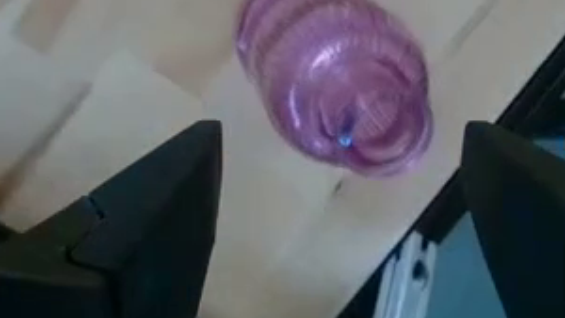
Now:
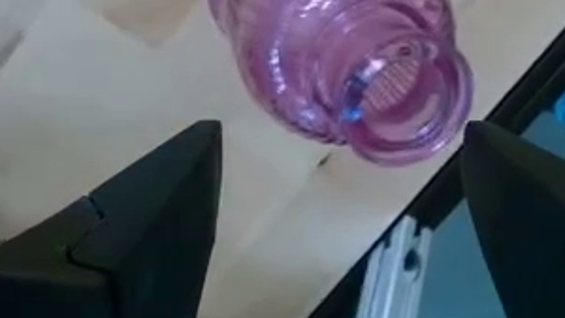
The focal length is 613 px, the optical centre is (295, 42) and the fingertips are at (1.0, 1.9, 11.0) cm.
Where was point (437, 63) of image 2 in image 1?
[409, 105]
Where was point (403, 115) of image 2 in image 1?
[387, 143]
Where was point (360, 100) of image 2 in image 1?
[351, 131]
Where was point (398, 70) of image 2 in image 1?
[378, 111]
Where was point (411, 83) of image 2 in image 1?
[390, 120]
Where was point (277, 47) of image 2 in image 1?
[293, 94]
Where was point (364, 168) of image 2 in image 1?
[368, 188]
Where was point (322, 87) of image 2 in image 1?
[325, 123]
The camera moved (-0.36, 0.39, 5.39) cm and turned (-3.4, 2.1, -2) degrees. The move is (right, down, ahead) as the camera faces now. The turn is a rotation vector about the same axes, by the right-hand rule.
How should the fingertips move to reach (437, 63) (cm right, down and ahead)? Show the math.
Same point in image 1: (409, 105)
Lens distortion: small
Without the rotation = (409, 105) rotated by (3.4, -2.1, 2) degrees = (384, 72)
Disparity in x = 384 - 437 = -53 px
Pixels from centre = 384 - 295 = 89 px
Depth = (focal length · move right - pixels from centre · move ahead) / disparity = (613 · (-0.36) - 89 · 5.39) / (-53) = (-220.68 - 479.71) / (-53) = -700.39 / (-53) = 13.2 cm
Right of the camera = (x - centre x) · depth / focal length = (437 - 295) · 13.2 / 613 = 3.1 cm
Down from the camera = (y - centre y) · depth / focal length = (63 - 42) · 13.2 / 613 = 0.5 cm
Offset = (right, down, depth) - fingertips = (3.1, 0.5, 13.2) - (1.0, 1.9, 11.0) = (2.1, -1.4, 2.2) cm
Would the fingertips close on that exact spot? no
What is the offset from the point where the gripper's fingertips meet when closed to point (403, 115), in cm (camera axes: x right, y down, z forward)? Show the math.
Same point in image 1: (387, 143)
Lens distortion: small
Without the rotation = (387, 143) rotated by (3.4, -2.1, 2) degrees = (361, 108)
Disparity in x = 361 - 403 = -42 px
Pixels from centre = 361 - 295 = 66 px
Depth = (focal length · move right - pixels from centre · move ahead) / disparity = (613 · (-0.36) - 66 · 5.39) / (-42) = (-220.68 - 355.74) / (-42) = -576.42 / (-42) = 13.7 cm
Right of the camera = (x - centre x) · depth / focal length = (403 - 295) · 13.7 / 613 = 2.4 cm
Down from the camera = (y - centre y) · depth / focal length = (115 - 42) · 13.7 / 613 = 1.6 cm
Offset = (right, down, depth) - fingertips = (2.4, 1.6, 13.7) - (1.0, 1.9, 11.0) = (1.4, -0.3, 2.7) cm
Would the fingertips close on that exact spot? no
